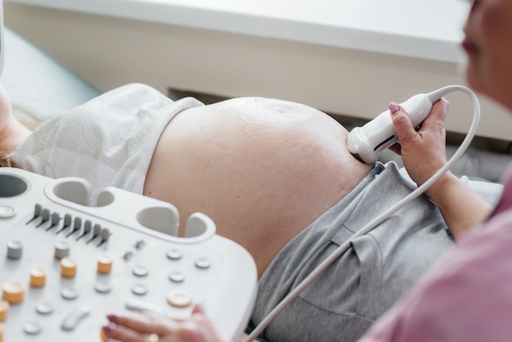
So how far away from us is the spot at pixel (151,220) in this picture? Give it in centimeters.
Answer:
124.0
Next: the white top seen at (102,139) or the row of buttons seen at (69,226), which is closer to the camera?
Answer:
row of buttons
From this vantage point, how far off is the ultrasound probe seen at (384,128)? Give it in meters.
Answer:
1.477
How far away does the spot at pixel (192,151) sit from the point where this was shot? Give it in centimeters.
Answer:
148.1
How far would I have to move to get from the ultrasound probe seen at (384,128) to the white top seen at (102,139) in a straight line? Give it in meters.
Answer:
0.417
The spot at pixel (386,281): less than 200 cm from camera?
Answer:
yes
